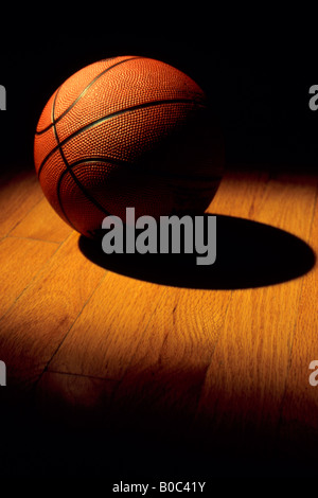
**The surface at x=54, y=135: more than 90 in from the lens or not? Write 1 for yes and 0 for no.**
0

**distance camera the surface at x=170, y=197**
Roughly 108 cm

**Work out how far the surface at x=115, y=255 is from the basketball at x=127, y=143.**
Roughly 18 cm

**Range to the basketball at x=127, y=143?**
Roughly 105 cm

